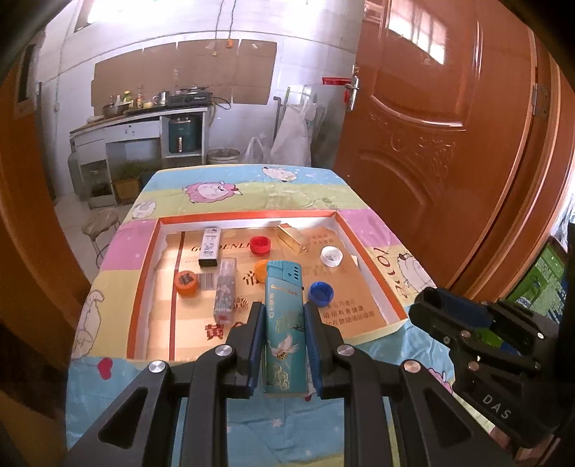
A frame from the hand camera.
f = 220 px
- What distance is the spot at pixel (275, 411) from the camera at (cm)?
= 16.3
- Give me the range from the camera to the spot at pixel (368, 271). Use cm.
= 29.6
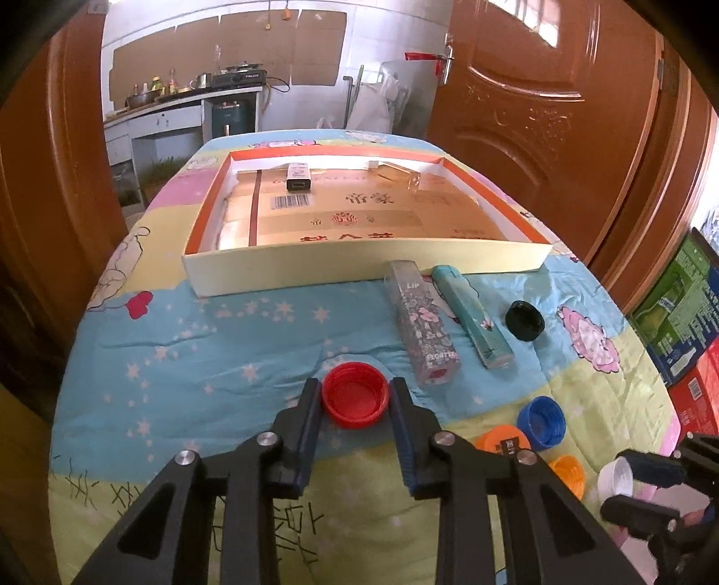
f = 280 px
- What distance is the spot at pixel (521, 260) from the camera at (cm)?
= 21.2
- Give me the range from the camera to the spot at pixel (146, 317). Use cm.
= 13.7
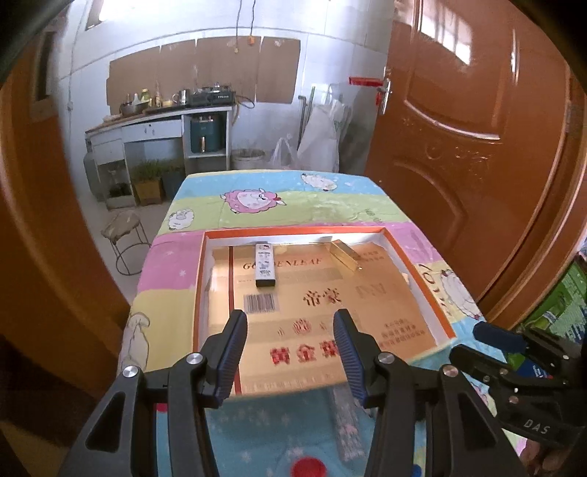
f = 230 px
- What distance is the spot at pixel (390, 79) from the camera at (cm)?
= 70.3
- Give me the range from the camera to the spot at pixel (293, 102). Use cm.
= 167.9
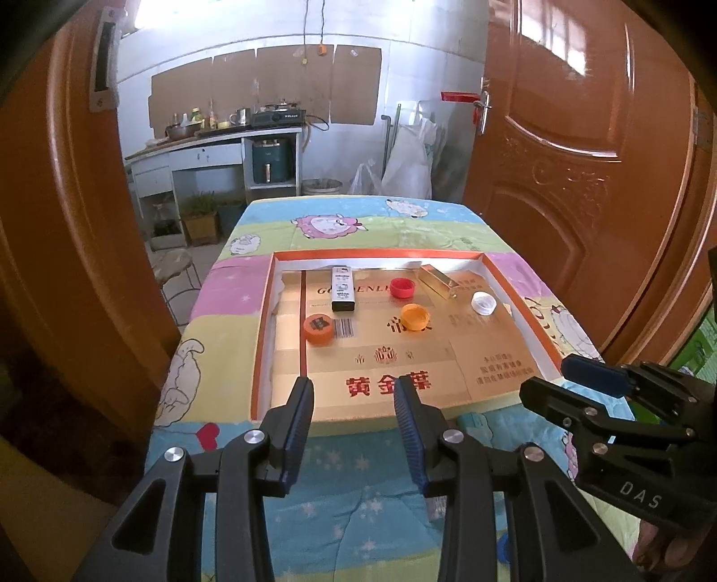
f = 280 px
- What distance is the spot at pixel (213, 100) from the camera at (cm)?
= 136.0
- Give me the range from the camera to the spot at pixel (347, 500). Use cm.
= 16.4
